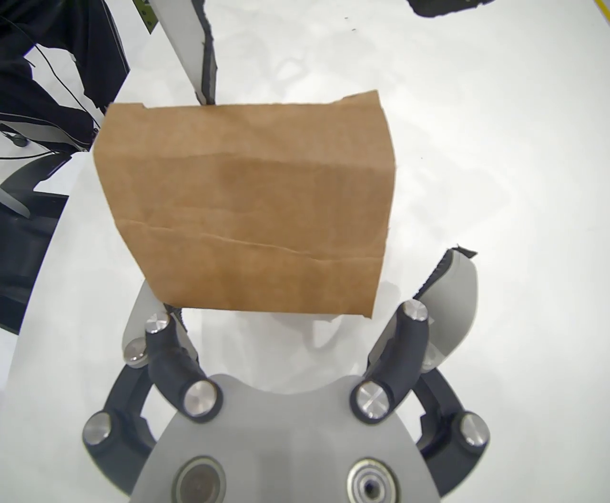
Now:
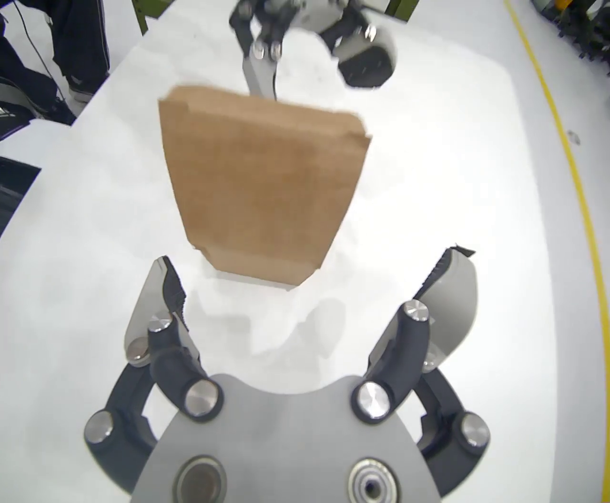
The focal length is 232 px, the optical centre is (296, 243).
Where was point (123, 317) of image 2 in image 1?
hidden
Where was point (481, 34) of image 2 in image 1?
out of view
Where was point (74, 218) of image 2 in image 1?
[100, 248]
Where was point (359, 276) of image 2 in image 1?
hidden
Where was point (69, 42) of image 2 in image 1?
[95, 74]
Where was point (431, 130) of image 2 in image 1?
[508, 68]
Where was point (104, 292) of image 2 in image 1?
hidden
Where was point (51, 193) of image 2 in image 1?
[75, 224]
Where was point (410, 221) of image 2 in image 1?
[506, 192]
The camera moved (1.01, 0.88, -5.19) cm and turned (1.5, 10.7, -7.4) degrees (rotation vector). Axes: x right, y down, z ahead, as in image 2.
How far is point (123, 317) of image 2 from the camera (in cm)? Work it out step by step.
Match in image 1: hidden, so can't triangulate
Depth by eye ~ 19.1 cm
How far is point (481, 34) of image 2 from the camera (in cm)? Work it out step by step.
Match in image 1: out of view, so can't triangulate
Depth by eye ~ 176.0 cm
